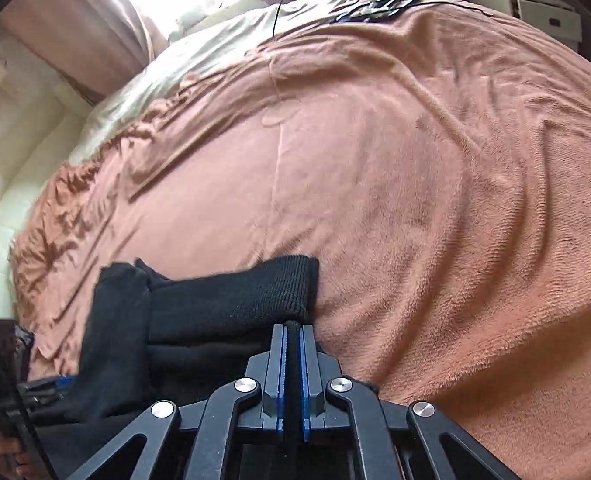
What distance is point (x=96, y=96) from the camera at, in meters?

1.21 m.

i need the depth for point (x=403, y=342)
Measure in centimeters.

Roughly 13 cm.

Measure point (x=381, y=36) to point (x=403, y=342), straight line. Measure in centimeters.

Around 37 cm, point to point.

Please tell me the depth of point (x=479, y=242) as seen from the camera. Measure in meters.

About 0.14 m from the camera.

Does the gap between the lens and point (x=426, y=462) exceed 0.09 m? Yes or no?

no

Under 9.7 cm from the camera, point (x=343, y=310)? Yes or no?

no

